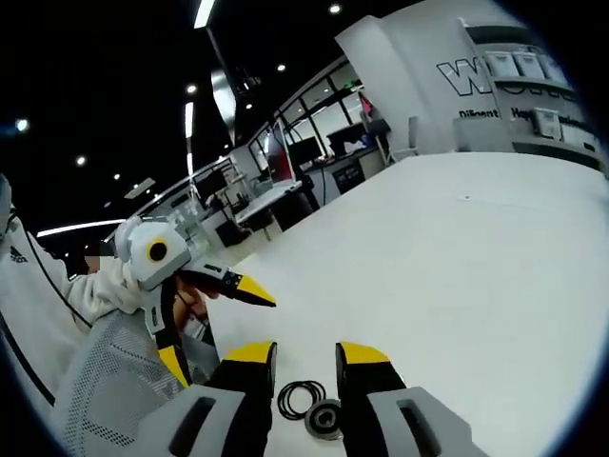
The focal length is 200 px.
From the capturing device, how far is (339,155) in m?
2.022

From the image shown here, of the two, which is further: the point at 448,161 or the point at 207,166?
the point at 207,166

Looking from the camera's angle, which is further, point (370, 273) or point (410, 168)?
point (410, 168)

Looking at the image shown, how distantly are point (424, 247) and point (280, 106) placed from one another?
3.845m

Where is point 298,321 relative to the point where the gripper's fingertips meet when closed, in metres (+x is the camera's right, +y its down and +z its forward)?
(-0.016, 0.052, 0.151)

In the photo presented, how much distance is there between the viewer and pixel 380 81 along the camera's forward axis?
152.7 centimetres

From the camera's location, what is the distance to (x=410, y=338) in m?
0.180

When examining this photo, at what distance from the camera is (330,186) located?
1865mm

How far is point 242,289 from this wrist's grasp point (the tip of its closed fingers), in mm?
117

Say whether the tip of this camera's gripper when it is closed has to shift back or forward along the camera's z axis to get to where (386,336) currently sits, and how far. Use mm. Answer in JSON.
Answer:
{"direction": "forward", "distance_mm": 71}

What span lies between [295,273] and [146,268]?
0.274m

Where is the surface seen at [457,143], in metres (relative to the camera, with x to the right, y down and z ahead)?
(1.376, -0.909, 1.293)

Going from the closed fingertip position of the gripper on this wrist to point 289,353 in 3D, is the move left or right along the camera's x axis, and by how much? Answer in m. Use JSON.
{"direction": "left", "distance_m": 0.026}

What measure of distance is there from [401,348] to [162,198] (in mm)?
4646

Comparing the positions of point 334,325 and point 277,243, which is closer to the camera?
point 334,325

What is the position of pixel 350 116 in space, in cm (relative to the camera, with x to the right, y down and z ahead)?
(64.8, -186.2, 251.1)

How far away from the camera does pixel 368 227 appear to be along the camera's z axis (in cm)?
43.5

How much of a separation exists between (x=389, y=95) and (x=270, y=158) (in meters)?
1.731

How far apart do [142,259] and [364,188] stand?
68.4 centimetres

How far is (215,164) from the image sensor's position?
3.566 m

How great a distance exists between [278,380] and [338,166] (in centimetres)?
192.2

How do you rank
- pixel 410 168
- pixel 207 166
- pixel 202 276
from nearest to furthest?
pixel 202 276
pixel 410 168
pixel 207 166

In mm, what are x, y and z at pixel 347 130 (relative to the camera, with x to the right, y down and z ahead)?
(506, -1379, 2182)

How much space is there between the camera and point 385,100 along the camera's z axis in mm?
1633

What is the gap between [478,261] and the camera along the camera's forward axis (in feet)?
0.693

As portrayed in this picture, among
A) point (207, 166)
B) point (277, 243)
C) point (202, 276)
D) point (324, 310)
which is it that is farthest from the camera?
point (207, 166)

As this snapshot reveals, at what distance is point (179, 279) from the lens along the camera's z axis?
221 millimetres
